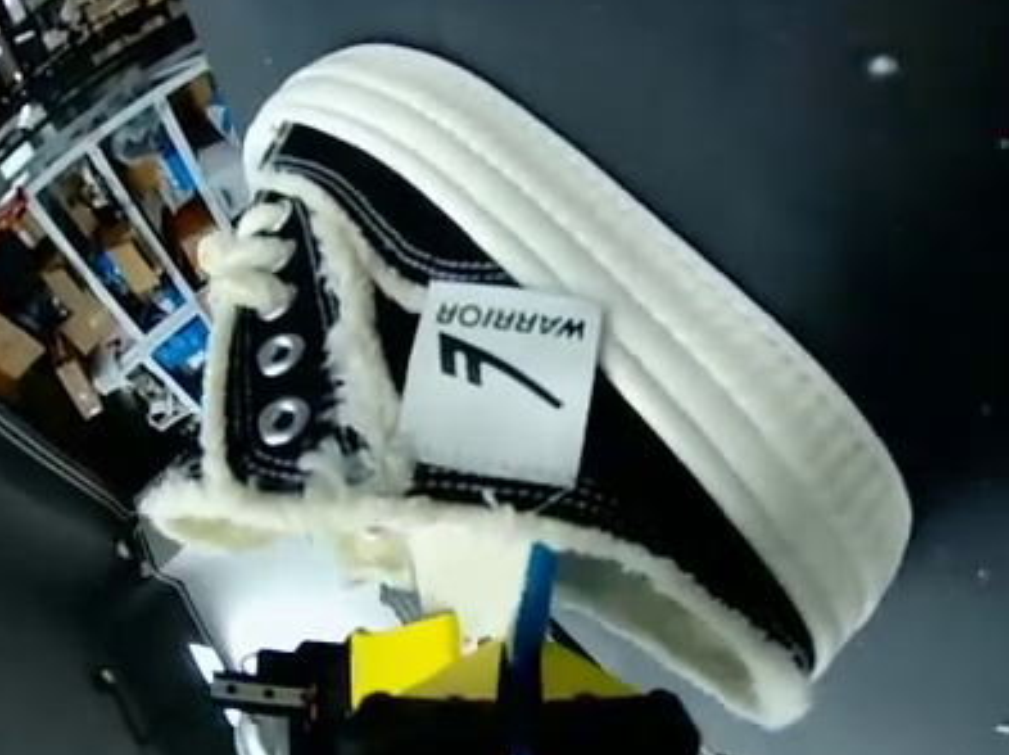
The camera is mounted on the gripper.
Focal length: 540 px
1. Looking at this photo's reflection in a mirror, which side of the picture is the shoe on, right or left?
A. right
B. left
B. left
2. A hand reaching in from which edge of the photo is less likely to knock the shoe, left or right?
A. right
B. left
B. left
